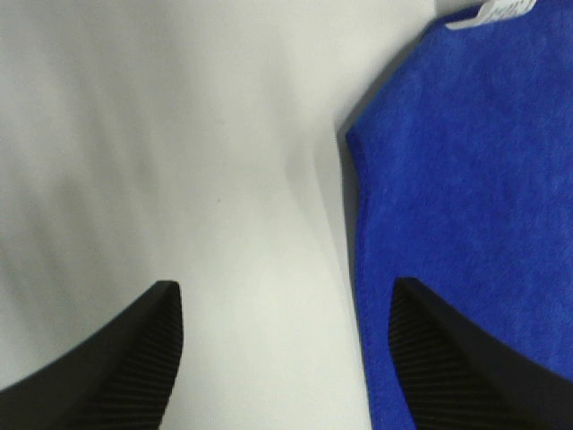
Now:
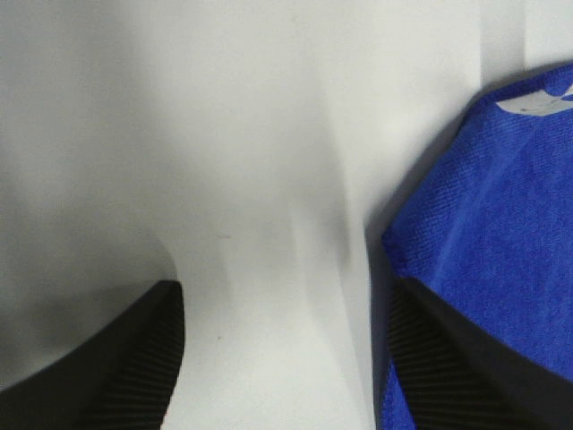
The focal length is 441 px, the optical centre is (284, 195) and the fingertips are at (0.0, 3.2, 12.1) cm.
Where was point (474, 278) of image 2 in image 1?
[439, 182]
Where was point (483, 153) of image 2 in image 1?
[428, 63]
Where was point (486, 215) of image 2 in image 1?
[447, 126]
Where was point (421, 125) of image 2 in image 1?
[379, 46]
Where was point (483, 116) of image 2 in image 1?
[431, 35]
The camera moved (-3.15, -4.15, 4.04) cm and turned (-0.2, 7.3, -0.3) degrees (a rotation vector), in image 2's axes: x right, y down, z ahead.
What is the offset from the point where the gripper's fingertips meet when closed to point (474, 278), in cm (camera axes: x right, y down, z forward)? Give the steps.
In image 1: (439, 182)
Lens distortion: small
Corrected for the turn = (439, 182) rotated by (0.2, -7.3, 0.3) degrees = (378, 182)
Shift in x = 378 - 474 = -96 px
Pixels from centre = 378 - 284 = 94 px
Depth = (focal length * move right - pixels from centre * move ahead) / shift = (441 * (-3.15) - 94 * 4.04) / (-96) = (-1389.15 - 379.76) / (-96) = -1768.91 / (-96) = 18.4 cm
Right of the camera = (x - centre x) * depth / focal length = (474 - 284) * 18.4 / 441 = 7.9 cm
Down from the camera = (y - centre y) * depth / focal length = (278 - 195) * 18.4 / 441 = 3.5 cm
Offset = (right, down, depth) - fingertips = (7.9, 3.5, 18.4) - (0.0, 3.2, 12.1) = (7.9, 0.3, 6.3) cm
Between the fingers? no
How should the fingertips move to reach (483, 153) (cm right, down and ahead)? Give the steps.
In image 1: (428, 63)
Lens distortion: small
Corrected for the turn = (428, 63) rotated by (0.2, -7.3, 0.3) degrees = (369, 66)
Shift in x = 369 - 483 = -114 px
Pixels from centre = 369 - 284 = 85 px
Depth = (focal length * move right - pixels from centre * move ahead) / shift = (441 * (-3.15) - 85 * 4.04) / (-114) = (-1389.15 - 343.4) / (-114) = -1732.55 / (-114) = 15.2 cm
Right of the camera = (x - centre x) * depth / focal length = (483 - 284) * 15.2 / 441 = 6.9 cm
Down from the camera = (y - centre y) * depth / focal length = (153 - 195) * 15.2 / 441 = -1.4 cm
Offset = (right, down, depth) - fingertips = (6.9, -1.4, 15.2) - (0.0, 3.2, 12.1) = (6.9, -4.6, 3.1) cm
Between the fingers? no
